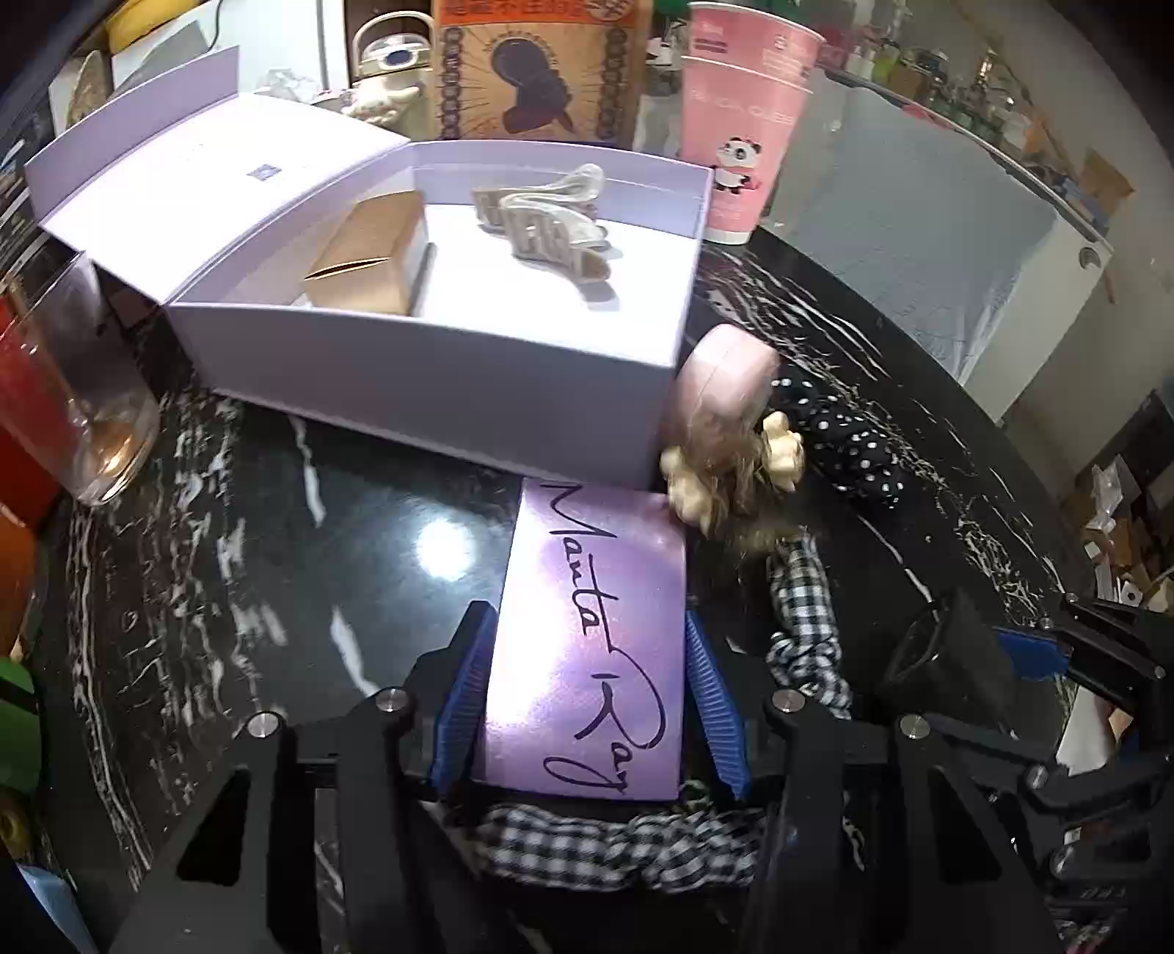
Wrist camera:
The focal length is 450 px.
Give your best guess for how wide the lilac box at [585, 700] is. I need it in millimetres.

Somewhere near 47 mm.

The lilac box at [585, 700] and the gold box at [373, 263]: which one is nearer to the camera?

The lilac box, I think.

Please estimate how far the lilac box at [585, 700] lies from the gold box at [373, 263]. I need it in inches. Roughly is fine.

Roughly 7 in in a straight line.

